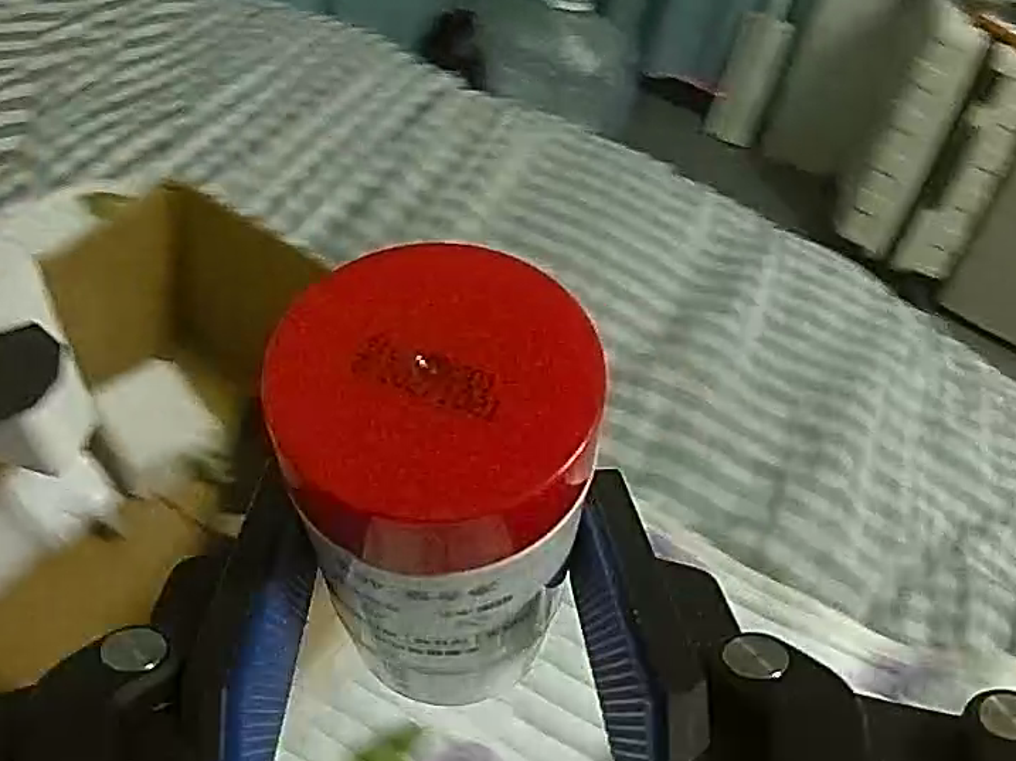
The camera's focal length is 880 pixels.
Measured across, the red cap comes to 34 millimeters.
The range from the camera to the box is 432 millimeters.
